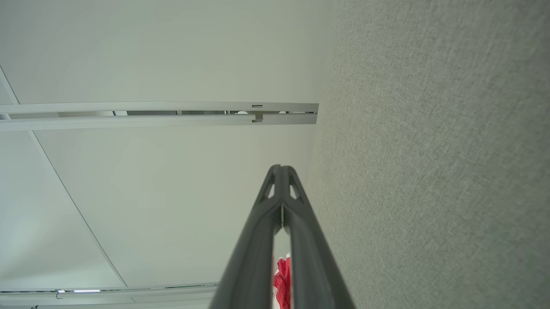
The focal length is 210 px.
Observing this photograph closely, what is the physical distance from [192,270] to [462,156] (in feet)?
4.099

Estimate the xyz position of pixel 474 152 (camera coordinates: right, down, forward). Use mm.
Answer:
(113, -1, 116)

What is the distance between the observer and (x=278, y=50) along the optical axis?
636 millimetres

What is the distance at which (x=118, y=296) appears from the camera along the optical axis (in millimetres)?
1058

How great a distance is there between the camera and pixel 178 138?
0.736 meters

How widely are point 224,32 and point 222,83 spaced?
0.147m

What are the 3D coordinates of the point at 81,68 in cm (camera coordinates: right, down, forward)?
(-57.1, -25.3, 60.2)

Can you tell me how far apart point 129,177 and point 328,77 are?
78.1 centimetres

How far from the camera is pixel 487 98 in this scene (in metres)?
0.108

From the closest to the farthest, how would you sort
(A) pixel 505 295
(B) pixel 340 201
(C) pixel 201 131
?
(A) pixel 505 295
(B) pixel 340 201
(C) pixel 201 131

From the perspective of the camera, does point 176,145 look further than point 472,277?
Yes

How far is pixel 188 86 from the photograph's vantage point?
0.670 metres

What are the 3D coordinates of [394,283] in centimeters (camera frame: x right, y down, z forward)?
(10.7, 11.7, 18.6)

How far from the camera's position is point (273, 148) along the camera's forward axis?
31.56 inches

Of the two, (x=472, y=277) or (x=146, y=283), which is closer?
(x=472, y=277)

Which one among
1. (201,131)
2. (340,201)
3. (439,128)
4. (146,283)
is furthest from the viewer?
(146,283)

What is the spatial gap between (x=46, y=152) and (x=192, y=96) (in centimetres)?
53.8

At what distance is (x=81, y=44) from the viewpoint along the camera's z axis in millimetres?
574

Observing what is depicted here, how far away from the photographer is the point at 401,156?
173 mm

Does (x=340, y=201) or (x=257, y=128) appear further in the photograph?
(x=257, y=128)

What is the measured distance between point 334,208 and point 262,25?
0.544 m

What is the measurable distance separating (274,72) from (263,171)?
1.230 feet

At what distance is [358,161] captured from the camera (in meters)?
0.241
